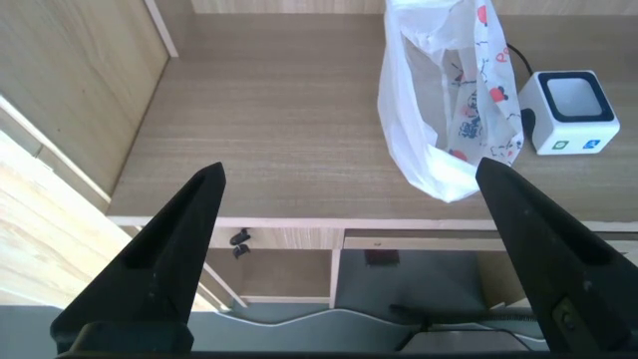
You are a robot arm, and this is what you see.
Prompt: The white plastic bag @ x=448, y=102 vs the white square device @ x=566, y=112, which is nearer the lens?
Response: the white square device

